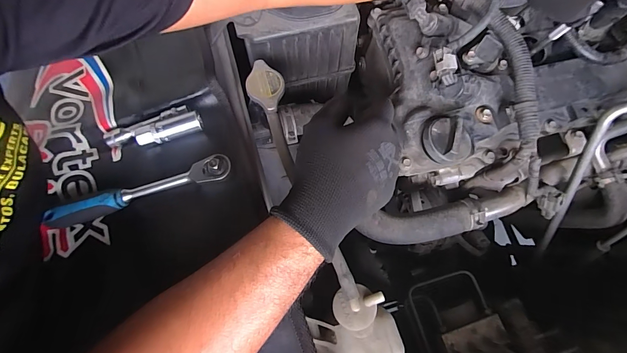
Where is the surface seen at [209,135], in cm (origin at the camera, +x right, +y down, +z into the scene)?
(-11.2, -4.4, 36.1)

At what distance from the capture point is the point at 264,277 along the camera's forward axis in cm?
23.7

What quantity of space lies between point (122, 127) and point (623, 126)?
60.1 centimetres

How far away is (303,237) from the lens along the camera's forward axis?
24.7cm

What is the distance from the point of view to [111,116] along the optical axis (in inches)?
14.77

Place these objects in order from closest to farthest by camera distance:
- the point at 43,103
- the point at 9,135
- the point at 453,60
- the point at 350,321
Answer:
1. the point at 9,135
2. the point at 350,321
3. the point at 453,60
4. the point at 43,103

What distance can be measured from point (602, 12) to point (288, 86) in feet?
1.212

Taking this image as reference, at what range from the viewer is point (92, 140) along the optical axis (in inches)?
14.67

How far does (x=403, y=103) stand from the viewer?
15.95 inches

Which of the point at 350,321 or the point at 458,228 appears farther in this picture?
the point at 458,228

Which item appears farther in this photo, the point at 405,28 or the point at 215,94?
the point at 405,28

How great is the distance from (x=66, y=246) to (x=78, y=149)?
0.351 feet

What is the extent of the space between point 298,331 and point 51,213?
267 millimetres

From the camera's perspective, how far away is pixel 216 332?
0.743ft

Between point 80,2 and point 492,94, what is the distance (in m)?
0.412

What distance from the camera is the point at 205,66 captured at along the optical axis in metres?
0.371

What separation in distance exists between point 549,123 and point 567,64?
3.04 inches

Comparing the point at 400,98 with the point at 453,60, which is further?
the point at 400,98

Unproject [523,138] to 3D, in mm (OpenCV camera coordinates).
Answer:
(235, -42, 375)

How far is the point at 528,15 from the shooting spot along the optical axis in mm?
409

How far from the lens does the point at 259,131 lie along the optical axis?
45.0 centimetres

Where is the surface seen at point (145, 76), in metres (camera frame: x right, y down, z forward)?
(-0.194, -0.115, 0.388)

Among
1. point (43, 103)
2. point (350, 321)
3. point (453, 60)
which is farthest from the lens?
point (43, 103)
